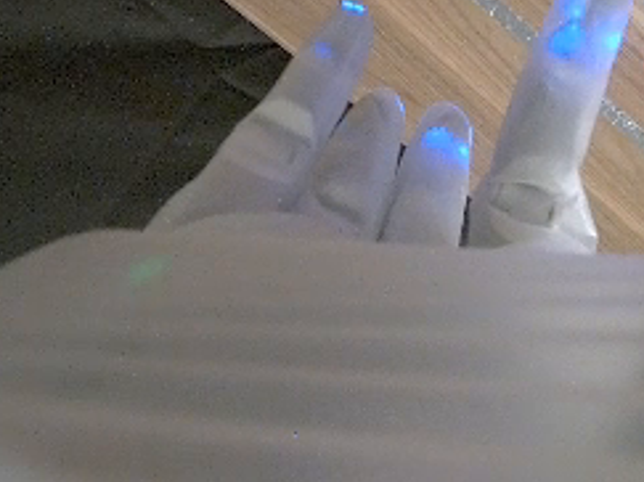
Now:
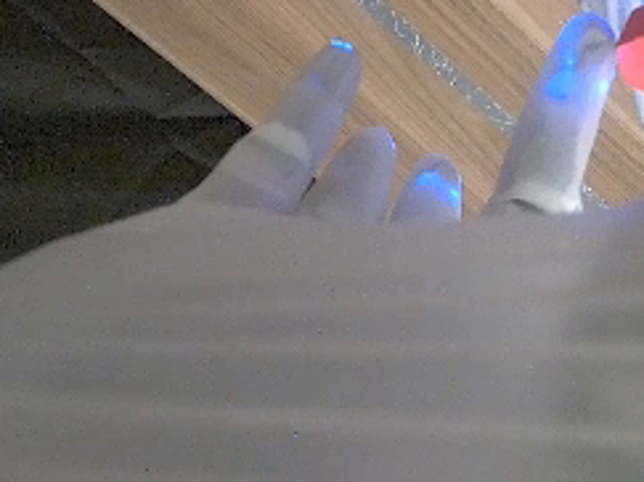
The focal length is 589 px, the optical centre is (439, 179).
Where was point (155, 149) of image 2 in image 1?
[199, 79]
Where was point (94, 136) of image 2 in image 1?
[141, 66]
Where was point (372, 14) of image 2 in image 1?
out of view
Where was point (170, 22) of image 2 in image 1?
out of view
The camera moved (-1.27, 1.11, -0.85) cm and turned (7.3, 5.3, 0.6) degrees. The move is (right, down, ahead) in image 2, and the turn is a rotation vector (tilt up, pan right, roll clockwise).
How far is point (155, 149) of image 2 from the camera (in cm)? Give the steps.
Match in image 1: (199, 79)
Lens distortion: small, but non-square pixels can throw off triangulation
Depth by eye ≈ 56.0 cm
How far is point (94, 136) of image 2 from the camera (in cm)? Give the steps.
Match in image 1: (141, 66)
Lens distortion: small, but non-square pixels can throw off triangulation
Depth by eye ≈ 53.7 cm
